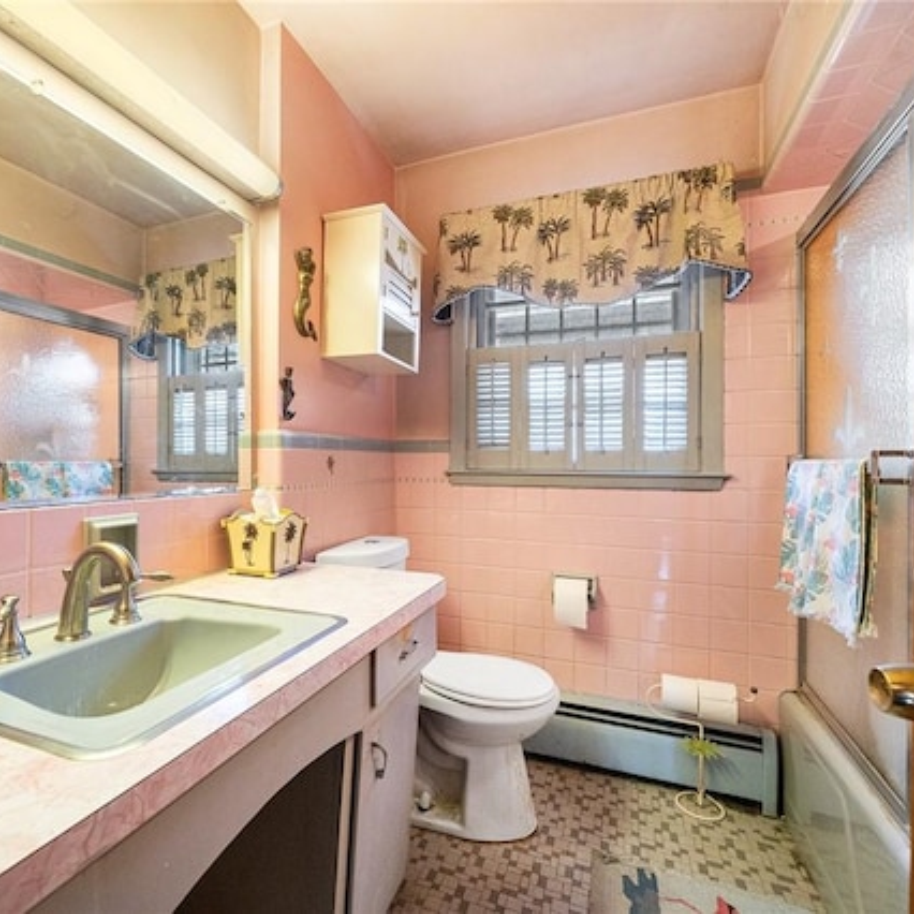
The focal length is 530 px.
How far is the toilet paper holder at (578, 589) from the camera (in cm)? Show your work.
Endpoints: (552, 591), (597, 591)
True span ≈ 17.4 cm
Span in pixels = 597 − 552 = 45 px
Distance from the camera = focal length × true span ÷ span in pixels = 530 × 17.4 ÷ 45 = 204.9 cm
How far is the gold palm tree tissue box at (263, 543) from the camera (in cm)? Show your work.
Endpoints: (220, 526), (306, 526)
True span ≈ 22.3 cm
Span in pixels = 306 − 220 = 86 px
Distance from the camera = focal length × true span ÷ span in pixels = 530 × 22.3 ÷ 86 = 137.4 cm
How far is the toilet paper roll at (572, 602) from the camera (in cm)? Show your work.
Endpoints: (572, 576), (573, 629)
True span ≈ 19.9 cm
Span in pixels = √((573 − 572)² + (629 − 576)²) = 53 px
Distance from the camera = focal length × true span ÷ span in pixels = 530 × 19.9 ÷ 53 = 199.0 cm
